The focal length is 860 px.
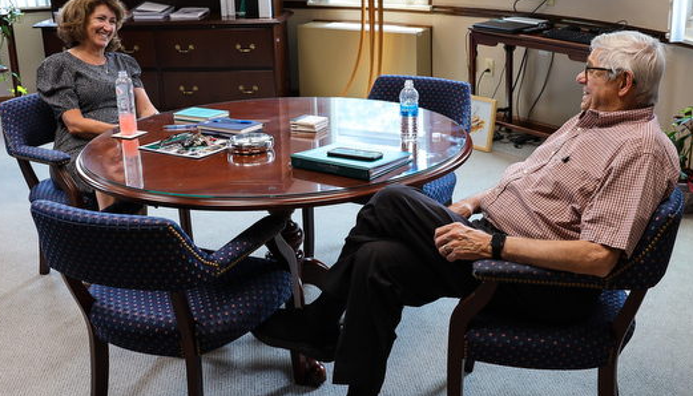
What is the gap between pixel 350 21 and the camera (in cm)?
598

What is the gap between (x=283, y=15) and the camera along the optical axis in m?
5.92

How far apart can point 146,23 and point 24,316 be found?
301 cm

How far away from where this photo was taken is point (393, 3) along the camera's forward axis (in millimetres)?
5864

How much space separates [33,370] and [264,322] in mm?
896

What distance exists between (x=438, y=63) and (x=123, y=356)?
3.54m

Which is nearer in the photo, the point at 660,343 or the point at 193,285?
the point at 193,285

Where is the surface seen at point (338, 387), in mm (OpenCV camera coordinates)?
(-25, 576, 2593)

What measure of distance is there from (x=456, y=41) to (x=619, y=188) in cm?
372

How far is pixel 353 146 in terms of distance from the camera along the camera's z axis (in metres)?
2.66

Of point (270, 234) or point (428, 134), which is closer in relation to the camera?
point (270, 234)

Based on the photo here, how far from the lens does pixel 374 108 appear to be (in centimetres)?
324

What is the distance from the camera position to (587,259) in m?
1.97

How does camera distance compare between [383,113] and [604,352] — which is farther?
[383,113]

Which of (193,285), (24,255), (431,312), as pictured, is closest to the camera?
(193,285)

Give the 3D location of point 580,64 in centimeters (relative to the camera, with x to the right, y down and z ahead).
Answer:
(137, -78, 504)

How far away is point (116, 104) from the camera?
3.53 metres

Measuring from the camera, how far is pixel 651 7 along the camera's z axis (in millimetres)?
4414

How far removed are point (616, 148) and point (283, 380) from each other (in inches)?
48.1

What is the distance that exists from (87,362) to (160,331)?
2.55ft

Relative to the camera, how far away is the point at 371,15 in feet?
17.2

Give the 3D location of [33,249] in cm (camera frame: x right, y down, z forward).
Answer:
(-140, 23, 379)

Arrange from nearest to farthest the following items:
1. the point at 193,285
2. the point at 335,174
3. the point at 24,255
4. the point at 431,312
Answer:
the point at 193,285
the point at 335,174
the point at 431,312
the point at 24,255
